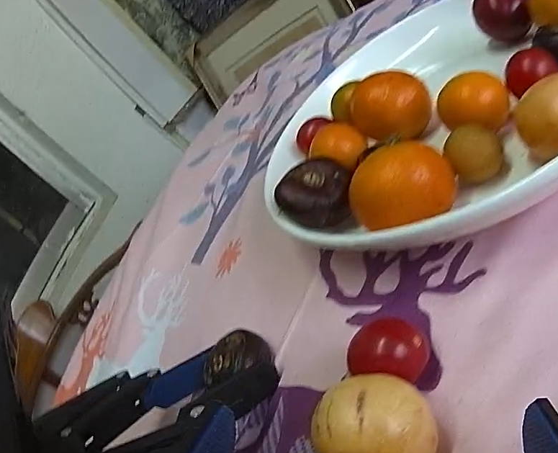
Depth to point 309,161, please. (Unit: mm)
About 235 mm
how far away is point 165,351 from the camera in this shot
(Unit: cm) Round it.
About 33 cm
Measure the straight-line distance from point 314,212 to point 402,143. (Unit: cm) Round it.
About 6 cm
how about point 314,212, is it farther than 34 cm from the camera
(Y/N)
N
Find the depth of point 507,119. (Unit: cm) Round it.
About 19 cm
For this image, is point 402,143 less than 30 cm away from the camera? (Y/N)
Y
